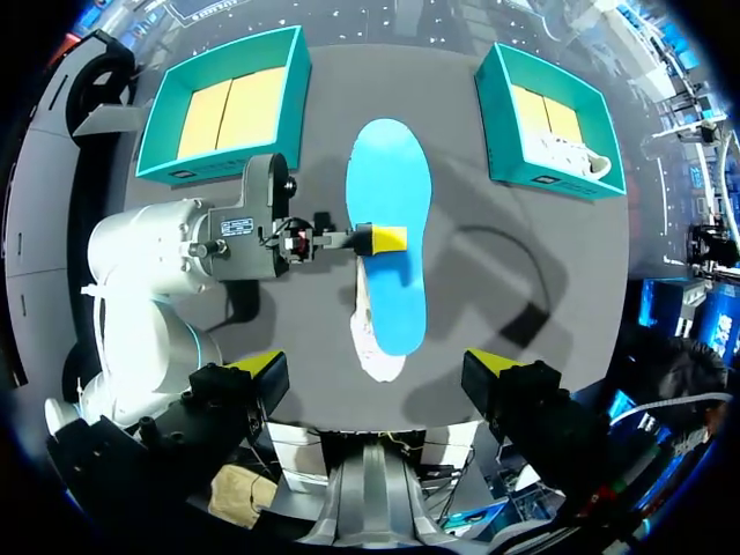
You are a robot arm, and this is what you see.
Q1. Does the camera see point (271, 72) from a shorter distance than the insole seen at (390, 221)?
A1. No.

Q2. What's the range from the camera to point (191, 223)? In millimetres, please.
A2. ~173 mm.

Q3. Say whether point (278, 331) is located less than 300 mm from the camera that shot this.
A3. No.

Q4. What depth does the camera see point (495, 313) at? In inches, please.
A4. ~19.6 in.

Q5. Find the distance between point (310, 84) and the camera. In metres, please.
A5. ~0.440 m.

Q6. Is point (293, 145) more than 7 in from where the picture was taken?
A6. Yes.

